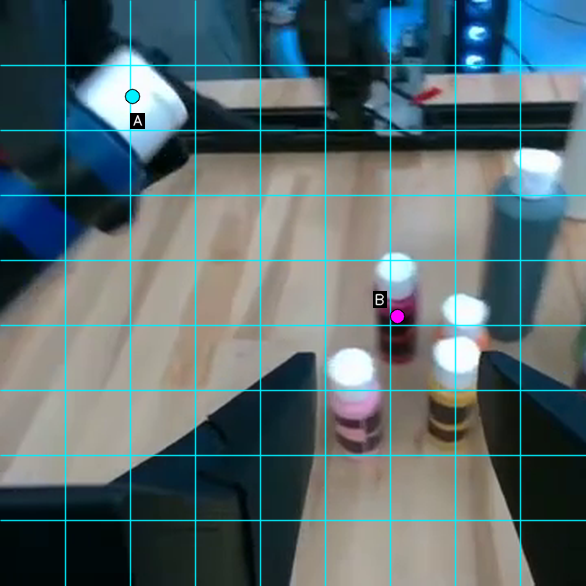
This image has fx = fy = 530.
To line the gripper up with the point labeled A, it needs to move 0.074 meters left.
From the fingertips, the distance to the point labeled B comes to 0.276 meters.
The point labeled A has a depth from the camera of 0.147 meters.
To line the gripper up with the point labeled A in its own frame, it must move 0.054 meters up.
